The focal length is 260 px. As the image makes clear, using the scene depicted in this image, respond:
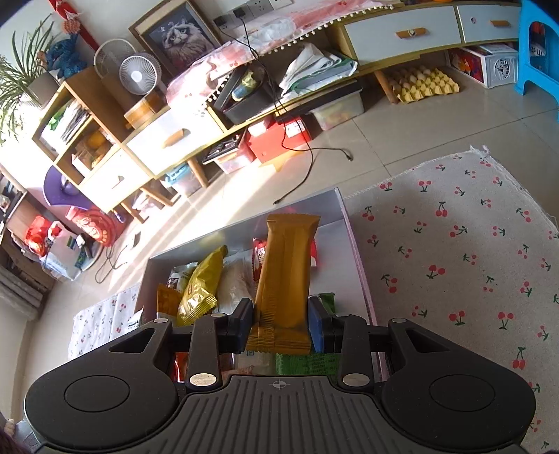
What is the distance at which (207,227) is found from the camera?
0.953m

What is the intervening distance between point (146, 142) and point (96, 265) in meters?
0.910

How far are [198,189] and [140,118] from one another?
16.88 inches

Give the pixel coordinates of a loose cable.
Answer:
[311, 162]

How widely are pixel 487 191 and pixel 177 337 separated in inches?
10.85

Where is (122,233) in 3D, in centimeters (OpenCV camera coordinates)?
(-90.6, -4.2, 130.1)

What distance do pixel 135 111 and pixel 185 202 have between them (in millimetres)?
481

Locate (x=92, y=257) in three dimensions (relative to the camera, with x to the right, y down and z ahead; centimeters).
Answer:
(-121.0, 10.8, 136.0)

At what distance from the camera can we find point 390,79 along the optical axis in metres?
0.840

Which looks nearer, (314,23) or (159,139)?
(314,23)

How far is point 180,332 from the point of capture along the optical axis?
85mm

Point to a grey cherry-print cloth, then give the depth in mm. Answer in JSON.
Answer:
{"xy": [454, 244], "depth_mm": 192}

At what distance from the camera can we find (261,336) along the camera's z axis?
127mm

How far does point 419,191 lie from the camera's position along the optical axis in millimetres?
239

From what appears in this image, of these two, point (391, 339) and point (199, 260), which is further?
point (199, 260)

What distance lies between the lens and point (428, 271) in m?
0.194

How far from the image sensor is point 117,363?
0.184 ft

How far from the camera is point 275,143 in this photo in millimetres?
934

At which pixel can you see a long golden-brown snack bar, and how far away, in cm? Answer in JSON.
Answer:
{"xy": [285, 269], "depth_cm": 14.4}

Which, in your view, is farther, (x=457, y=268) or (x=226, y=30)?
(x=226, y=30)
